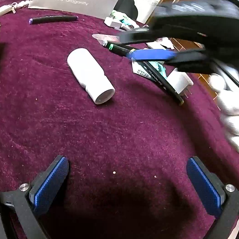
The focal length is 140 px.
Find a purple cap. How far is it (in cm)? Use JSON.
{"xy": [31, 21], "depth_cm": 20.0}
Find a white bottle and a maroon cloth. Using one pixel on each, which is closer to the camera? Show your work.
White bottle: pixel (90, 75), depth: about 15.5 cm
Maroon cloth: pixel (80, 135), depth: about 13.3 cm
Comparison: 13.3 < 15.5
Closer to the camera: maroon cloth
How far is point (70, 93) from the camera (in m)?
0.156
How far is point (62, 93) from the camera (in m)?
0.150
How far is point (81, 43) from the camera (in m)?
0.235
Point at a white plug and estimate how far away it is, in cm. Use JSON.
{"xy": [180, 82], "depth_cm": 27.1}
